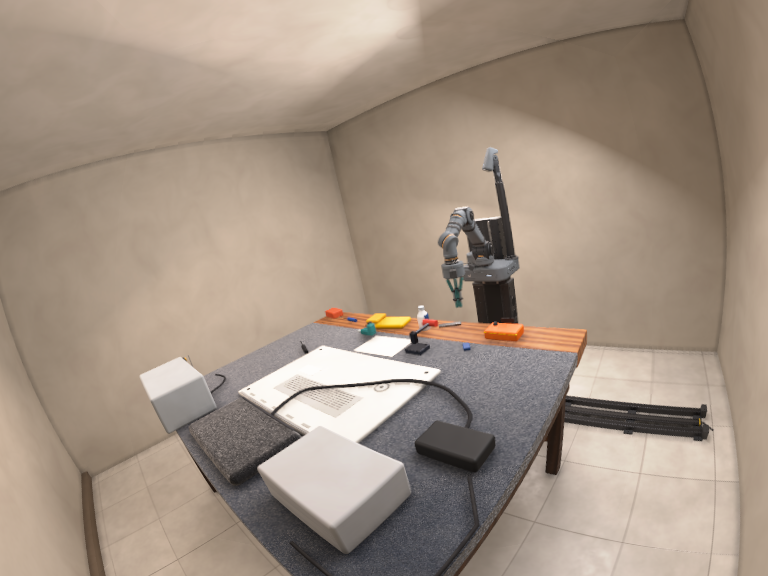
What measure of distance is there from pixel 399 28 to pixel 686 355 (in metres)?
3.132

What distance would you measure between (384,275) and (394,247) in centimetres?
40.4

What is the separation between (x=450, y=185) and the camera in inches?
120.15

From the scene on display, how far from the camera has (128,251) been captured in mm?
2332

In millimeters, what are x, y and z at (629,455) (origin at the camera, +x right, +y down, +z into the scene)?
(1345, 918, 1377)

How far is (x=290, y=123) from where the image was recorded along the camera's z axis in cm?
315.1

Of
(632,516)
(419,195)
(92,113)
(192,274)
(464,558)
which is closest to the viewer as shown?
(464,558)

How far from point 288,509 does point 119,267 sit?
8.430ft

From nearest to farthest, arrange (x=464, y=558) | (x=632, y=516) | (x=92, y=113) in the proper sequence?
(x=464, y=558)
(x=632, y=516)
(x=92, y=113)

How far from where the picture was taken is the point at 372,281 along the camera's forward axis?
418.3 cm

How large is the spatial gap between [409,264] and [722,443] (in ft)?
10.733

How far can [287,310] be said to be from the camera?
3.542 m

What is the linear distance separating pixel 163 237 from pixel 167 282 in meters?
0.401

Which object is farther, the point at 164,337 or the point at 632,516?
the point at 164,337

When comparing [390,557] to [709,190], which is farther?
[709,190]

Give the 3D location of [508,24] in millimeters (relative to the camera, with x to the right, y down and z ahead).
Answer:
(816, -1727, 1672)

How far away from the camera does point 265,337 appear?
3.346 m

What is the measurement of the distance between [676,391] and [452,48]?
2.892m

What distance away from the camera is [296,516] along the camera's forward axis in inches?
31.28

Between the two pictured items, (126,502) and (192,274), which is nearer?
(126,502)

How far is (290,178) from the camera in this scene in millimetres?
3531

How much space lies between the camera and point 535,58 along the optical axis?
2.099 meters

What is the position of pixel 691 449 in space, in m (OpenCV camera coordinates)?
(1.689, 0.887, 1.185)
